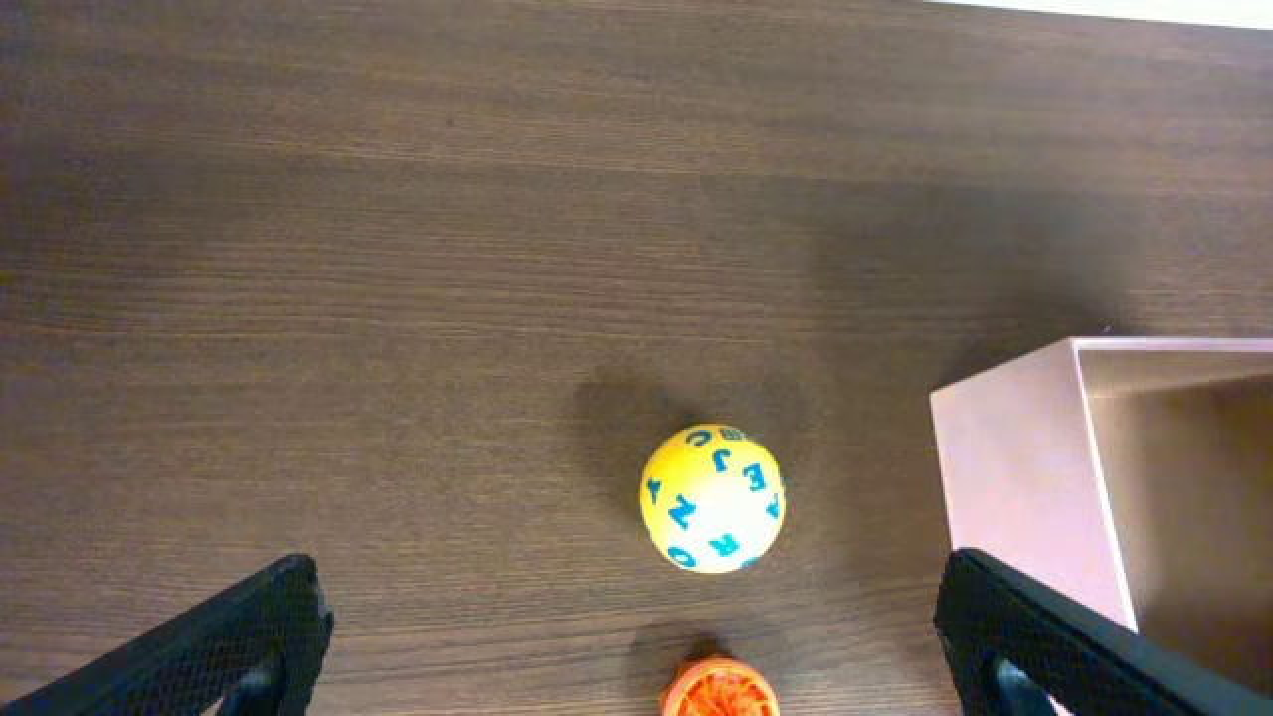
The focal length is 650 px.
**Question:** the ball, width
Measure in mm. Use a full sentence.
**Answer:** A grasp on the ball requires a jaw opening of about 63 millimetres.

**Question:** Find the depth of the orange round toy. Measure in mm. Use a full sentence.
**Answer:** Measured from the camera, the orange round toy is 288 millimetres away.

